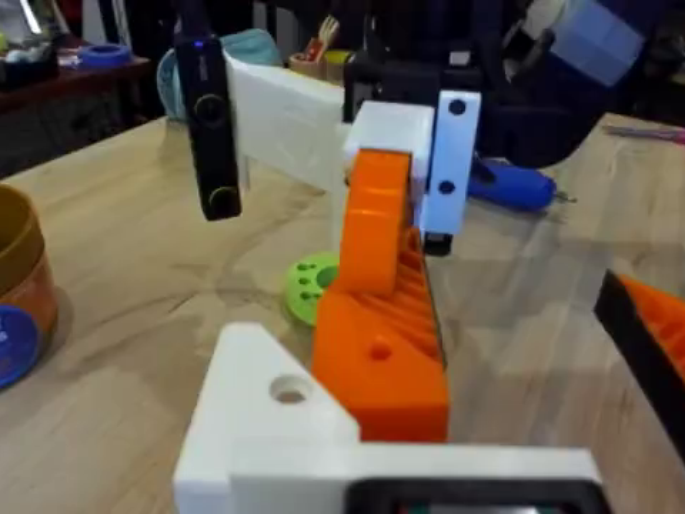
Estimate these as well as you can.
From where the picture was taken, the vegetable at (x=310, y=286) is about 40.6cm away.
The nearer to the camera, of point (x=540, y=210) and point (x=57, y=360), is point (x=57, y=360).
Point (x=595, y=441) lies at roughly 32.1cm from the camera.
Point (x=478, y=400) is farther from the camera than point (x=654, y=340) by 21.2cm.
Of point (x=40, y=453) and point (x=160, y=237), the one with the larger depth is point (x=160, y=237).
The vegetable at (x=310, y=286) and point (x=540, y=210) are 29.9cm apart.
